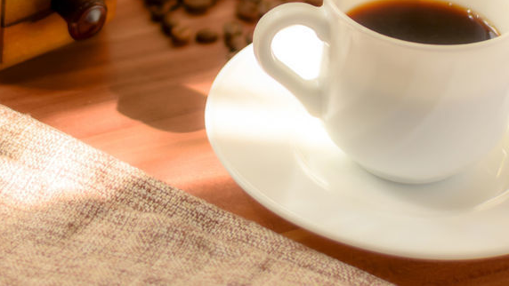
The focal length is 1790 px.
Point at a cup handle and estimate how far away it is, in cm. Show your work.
Pixel: (276, 65)
Edge pixels: (281, 4), (309, 112)
Apparent span = √((309 − 281)² + (112 − 4)²) = 112 px
Physical span ≈ 4.0 cm
Depth = focal length × physical span / apparent span = 1790 × 4.0 / 112 = 63.9 cm
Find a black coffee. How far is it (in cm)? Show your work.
Pixel: (424, 20)
Edge pixels: (349, 11), (498, 32)
Apparent span = √((498 − 349)² + (32 − 11)²) = 150 px
Physical span ≈ 5.6 cm
Depth = focal length × physical span / apparent span = 1790 × 5.6 / 150 = 66.8 cm
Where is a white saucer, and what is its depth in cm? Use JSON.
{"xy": [429, 215], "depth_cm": 63.4}
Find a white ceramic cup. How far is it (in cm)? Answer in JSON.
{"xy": [408, 75], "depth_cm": 61.8}
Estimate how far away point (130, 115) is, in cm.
70.4
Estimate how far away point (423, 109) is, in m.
0.624
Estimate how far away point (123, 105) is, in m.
0.709
